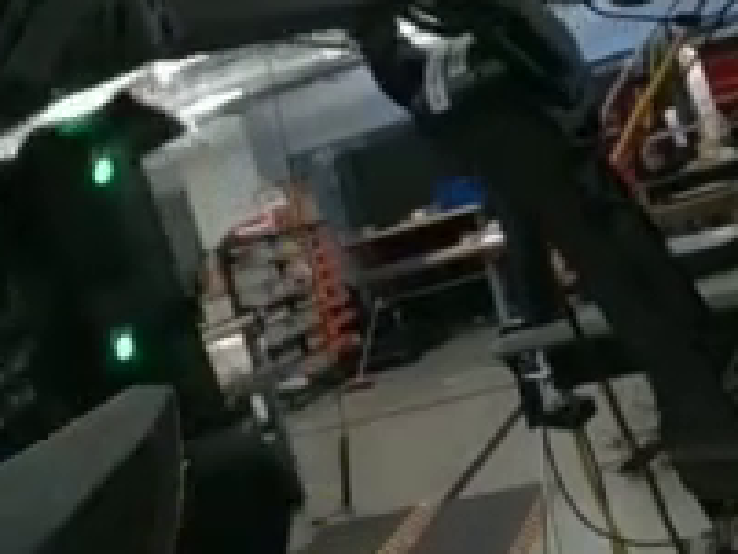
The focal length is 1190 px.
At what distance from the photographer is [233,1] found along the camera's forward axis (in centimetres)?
44.5

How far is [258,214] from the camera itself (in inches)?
194.01

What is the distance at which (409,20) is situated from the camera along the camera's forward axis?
0.531m

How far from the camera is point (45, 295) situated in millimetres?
388

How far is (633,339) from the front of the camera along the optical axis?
630mm

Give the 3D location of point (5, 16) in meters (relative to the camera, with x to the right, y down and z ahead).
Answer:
(-0.115, -0.083, 0.376)

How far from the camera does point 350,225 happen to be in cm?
497.3

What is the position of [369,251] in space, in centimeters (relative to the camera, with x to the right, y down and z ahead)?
(0.1, -11.2, 497.8)

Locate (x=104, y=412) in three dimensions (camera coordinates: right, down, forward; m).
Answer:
(-0.022, 0.011, 0.100)

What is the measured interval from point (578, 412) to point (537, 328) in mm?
95

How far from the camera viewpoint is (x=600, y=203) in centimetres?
58.4

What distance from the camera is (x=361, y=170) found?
16.359ft

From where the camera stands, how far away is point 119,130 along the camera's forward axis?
1.317 feet

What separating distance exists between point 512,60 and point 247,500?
0.895 ft
